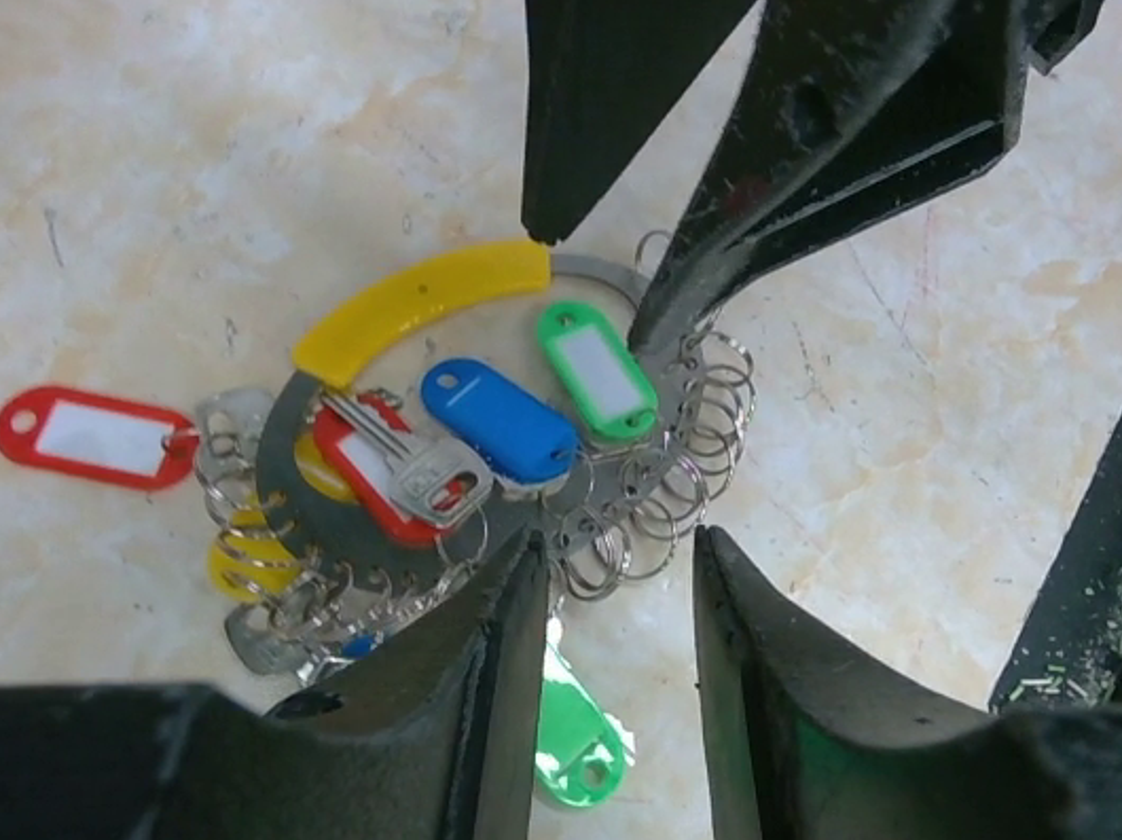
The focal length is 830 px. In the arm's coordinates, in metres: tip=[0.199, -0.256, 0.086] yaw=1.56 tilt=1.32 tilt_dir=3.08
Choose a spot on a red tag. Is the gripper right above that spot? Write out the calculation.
Red tag: at (85, 434)
Where the gripper would land: (573, 634)
Offset right in the picture ≈ -0.126 m
Offset up in the picture ≈ 0.043 m
Picture right, in the arm's axes = (cos(yaw), sin(yaw)) = (cos(1.56), sin(1.56)) = (0.011, 1.000)
Picture up, in the arm's axes = (-sin(yaw), cos(yaw)) = (-1.000, 0.011)
Move = offset right × picture right + offset up × picture up = -0.126 × (0.011, 1.000) + 0.043 × (-1.000, 0.011) = (-0.044, -0.126) m
Target = tip + move = (0.199, -0.256) + (-0.044, -0.126) = (0.155, -0.382) m
Length of the move = √((-0.044)² + (-0.126)²) = 0.133 m
Lined up (within 0.02 m)? 0.133 ≥ 0.02, so no
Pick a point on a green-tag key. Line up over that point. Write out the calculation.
Green-tag key: at (612, 392)
Where the gripper would land: (573, 634)
Offset right in the picture ≈ 0.008 m
Offset up in the picture ≈ 0.067 m
Picture right, in the arm's axes = (cos(yaw), sin(yaw)) = (cos(1.56), sin(1.56)) = (0.011, 1.000)
Picture up, in the arm's axes = (-sin(yaw), cos(yaw)) = (-1.000, 0.011)
Move = offset right × picture right + offset up × picture up = 0.008 × (0.011, 1.000) + 0.067 × (-1.000, 0.011) = (-0.067, 0.009) m
Target = tip + move = (0.199, -0.256) + (-0.067, 0.009) = (0.132, -0.247) m
Length of the move = √((-0.067)² + 0.009²) = 0.068 m
Lined up before moving (within 0.02 m)? 0.068 ≥ 0.02, so no
